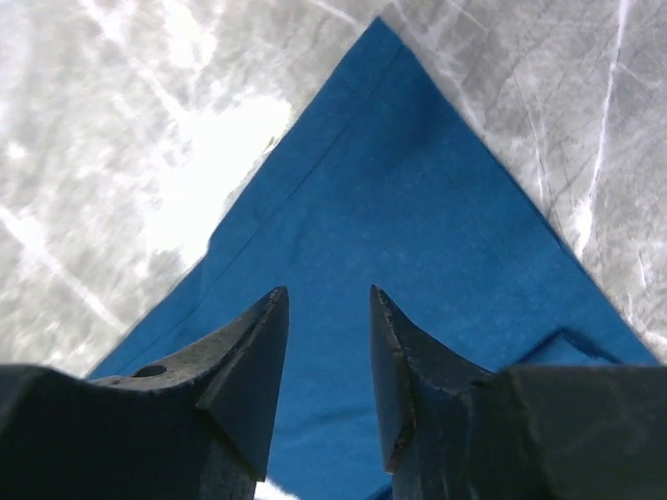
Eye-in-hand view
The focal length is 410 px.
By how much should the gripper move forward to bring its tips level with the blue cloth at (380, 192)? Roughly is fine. Around 6 cm
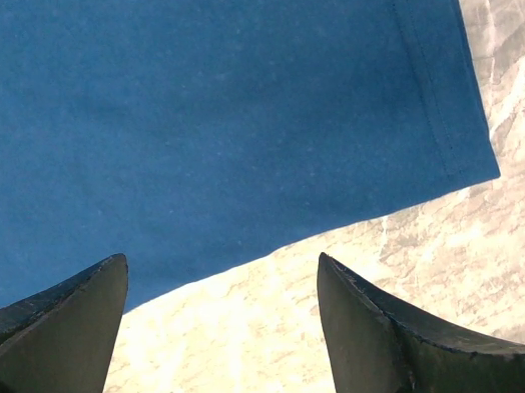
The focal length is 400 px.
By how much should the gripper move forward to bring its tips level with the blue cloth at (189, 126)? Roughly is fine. Around 10 cm
